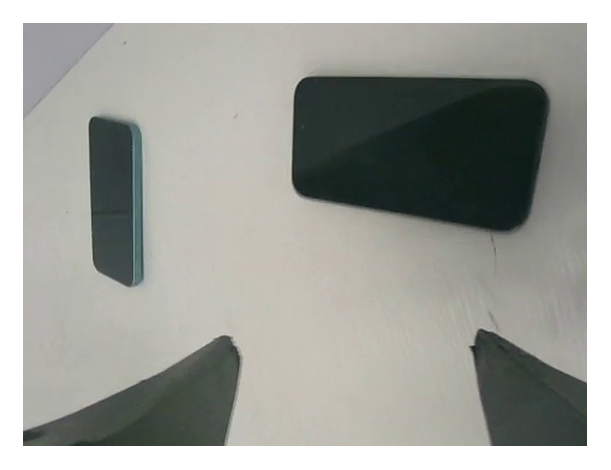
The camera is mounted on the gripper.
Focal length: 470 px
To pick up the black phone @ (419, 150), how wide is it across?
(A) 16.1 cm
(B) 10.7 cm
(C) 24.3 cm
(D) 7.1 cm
(D) 7.1 cm

